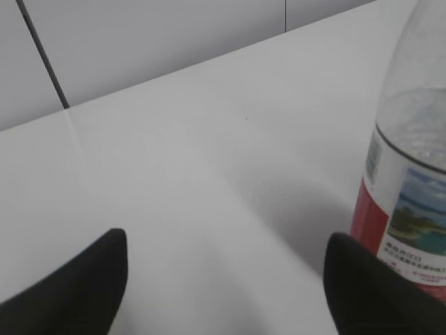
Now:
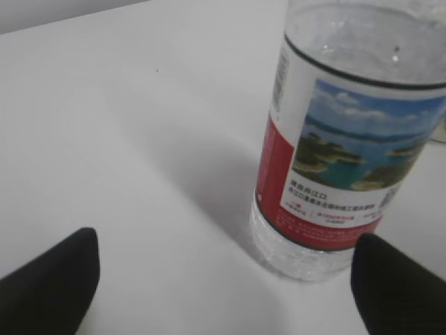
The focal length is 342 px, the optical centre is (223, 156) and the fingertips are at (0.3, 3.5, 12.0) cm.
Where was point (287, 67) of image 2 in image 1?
[380, 152]
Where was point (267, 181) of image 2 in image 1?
[363, 238]
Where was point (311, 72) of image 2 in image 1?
[403, 162]
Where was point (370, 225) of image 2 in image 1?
out of view
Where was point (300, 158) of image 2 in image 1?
[395, 225]
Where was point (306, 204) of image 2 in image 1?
[401, 264]
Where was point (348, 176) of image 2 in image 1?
[441, 244]
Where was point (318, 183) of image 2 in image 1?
[412, 248]
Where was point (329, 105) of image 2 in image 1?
[421, 188]
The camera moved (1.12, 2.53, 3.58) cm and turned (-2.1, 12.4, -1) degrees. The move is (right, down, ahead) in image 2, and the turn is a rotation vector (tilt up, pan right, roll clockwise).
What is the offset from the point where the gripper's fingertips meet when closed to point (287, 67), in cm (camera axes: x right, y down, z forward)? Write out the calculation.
In image 1: (380, 152)
Lens distortion: small
Without the rotation = (380, 152) rotated by (2.1, -12.4, 1) degrees = (298, 142)
Parallax in y = 142 - 67 = 75 px
Pixels from centre = 142 - 156 = -14 px
Depth = (focal length * move down - pixels from centre * move ahead) / parallax = (342 * 2.53 - (-14) * 3.58) / 75 = (865.26 - (-50.12)) / 75 = 915.38 / 75 = 12.2 cm
Right of the camera = (x - centre x) * depth / focal length = (287 - 223) * 12.2 / 342 = 2.3 cm
Down from the camera = (y - centre y) * depth / focal length = (67 - 156) * 12.2 / 342 = -3.2 cm
Offset = (right, down, depth) - fingertips = (2.3, -3.2, 12.2) - (0.3, 3.5, 12.0) = (2.0, -6.7, 0.2) cm
Between the fingers? no
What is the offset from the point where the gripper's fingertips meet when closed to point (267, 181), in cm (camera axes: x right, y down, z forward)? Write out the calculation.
In image 1: (363, 238)
Lens distortion: small
Without the rotation = (363, 238) rotated by (2.1, -12.4, 1) degrees = (281, 222)
Parallax in y = 222 - 181 = 41 px
Pixels from centre = 222 - 156 = 66 px
Depth = (focal length * move down - pixels from centre * move ahead) / parallax = (342 * 2.53 - 66 * 3.58) / 41 = (865.26 - 236.28) / 41 = 628.98 / 41 = 15.3 cm
Right of the camera = (x - centre x) * depth / focal length = (267 - 223) * 15.3 / 342 = 2.0 cm
Down from the camera = (y - centre y) * depth / focal length = (181 - 156) * 15.3 / 342 = 1.1 cm
Offset = (right, down, depth) - fingertips = (2.0, 1.1, 15.3) - (0.3, 3.5, 12.0) = (1.7, -2.4, 3.3) cm
Between the fingers? no
